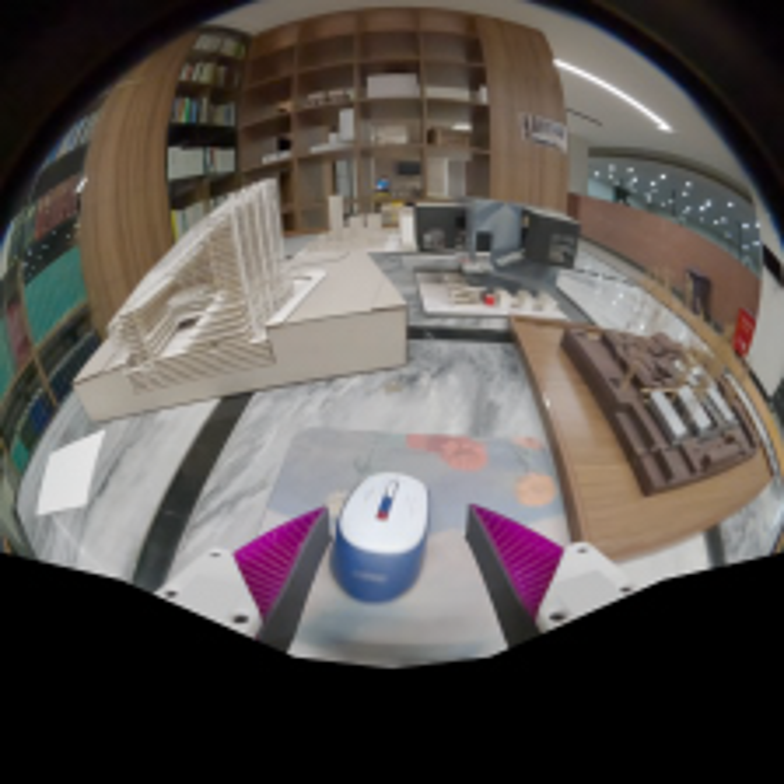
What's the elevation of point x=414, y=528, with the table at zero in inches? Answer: 1.5
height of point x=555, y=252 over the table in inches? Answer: 5.4
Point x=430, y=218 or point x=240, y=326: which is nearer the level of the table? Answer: point x=240, y=326
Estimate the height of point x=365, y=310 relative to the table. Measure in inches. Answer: 3.4
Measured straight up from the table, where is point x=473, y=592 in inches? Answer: 0.0
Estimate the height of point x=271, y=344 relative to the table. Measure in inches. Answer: 2.5
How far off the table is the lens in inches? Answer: 8.9
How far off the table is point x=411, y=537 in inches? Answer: 1.6
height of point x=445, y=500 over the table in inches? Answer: 0.0
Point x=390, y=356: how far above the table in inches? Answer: 0.8
